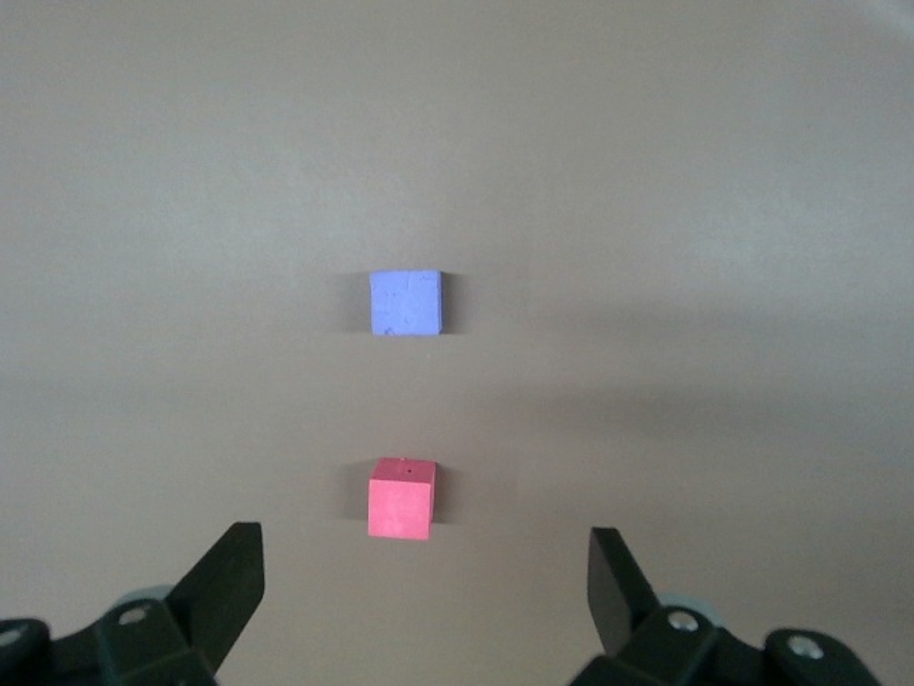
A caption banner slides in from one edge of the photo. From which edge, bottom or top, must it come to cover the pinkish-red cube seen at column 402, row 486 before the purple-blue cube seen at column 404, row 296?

bottom

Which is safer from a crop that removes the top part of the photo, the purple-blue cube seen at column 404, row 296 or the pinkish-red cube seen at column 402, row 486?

the pinkish-red cube

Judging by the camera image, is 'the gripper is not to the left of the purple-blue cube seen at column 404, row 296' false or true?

true

